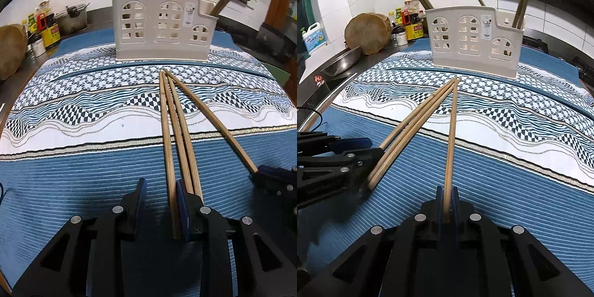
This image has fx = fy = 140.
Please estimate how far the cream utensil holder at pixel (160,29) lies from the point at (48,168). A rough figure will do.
Around 27 cm, point to point.

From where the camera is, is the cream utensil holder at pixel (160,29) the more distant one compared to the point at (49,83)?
no

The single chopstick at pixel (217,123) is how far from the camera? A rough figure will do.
Depth: 16 cm.

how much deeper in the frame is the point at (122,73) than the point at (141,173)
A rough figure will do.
8 cm more distance.

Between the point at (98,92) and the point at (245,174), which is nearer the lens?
The point at (245,174) is closest.

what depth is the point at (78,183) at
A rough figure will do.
Roughly 13 cm.

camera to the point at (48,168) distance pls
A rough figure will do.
Around 13 cm.

